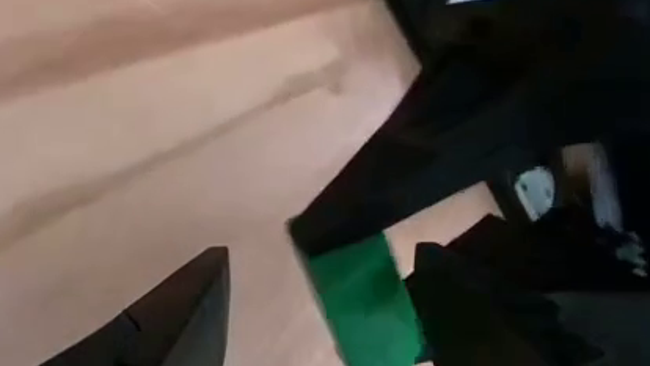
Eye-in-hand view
* **point (424, 128) vs point (319, 351) closest:** point (424, 128)
* **3D dist point (424, 128) to point (90, 32):** 16.1 centimetres
* **est. distance point (308, 307) to point (498, 131):** 16.9 centimetres
* **camera proximity point (380, 167) vs point (90, 32):** point (380, 167)
* **point (259, 184) distance from viewpoint:** 26.3 centimetres
